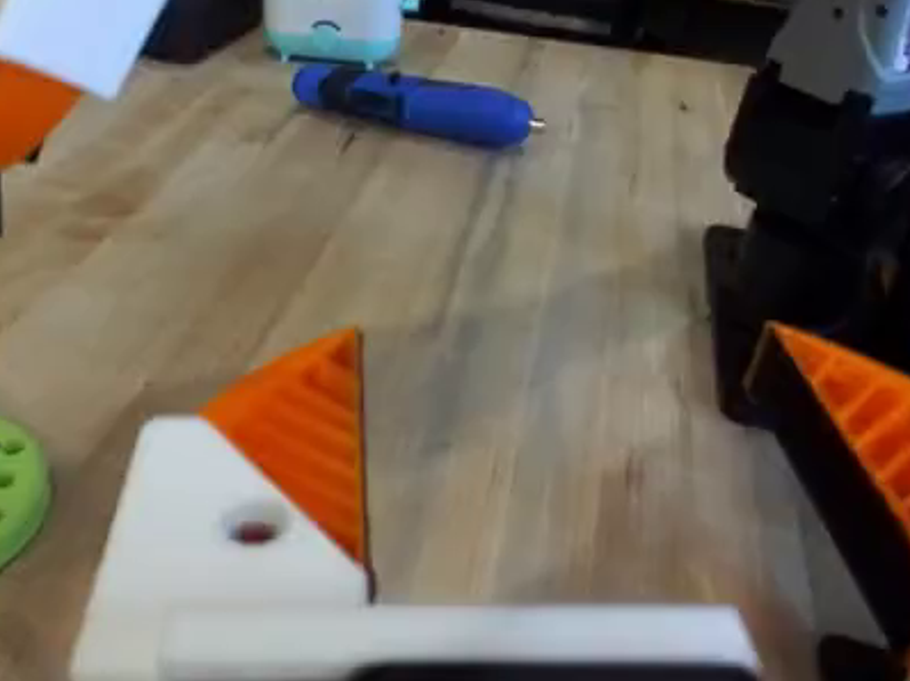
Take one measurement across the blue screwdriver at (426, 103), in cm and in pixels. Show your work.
Actual size ≈ 20.9 cm
Edge pixels: (296, 76), (540, 128)
Size in the image = √((540 - 296)² + (128 - 76)²) = 249 px
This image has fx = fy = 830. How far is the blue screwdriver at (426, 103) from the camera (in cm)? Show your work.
Distance = focal length × actual size / size in the image = 830 × 20.9 / 249 = 69.7 cm
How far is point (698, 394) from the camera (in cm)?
44.5
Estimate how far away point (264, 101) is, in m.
0.734
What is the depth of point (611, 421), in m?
0.425
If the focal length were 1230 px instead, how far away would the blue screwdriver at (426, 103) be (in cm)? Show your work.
Distance = focal length × actual size / size in the image = 1230 × 20.9 / 249 = 103.2 cm
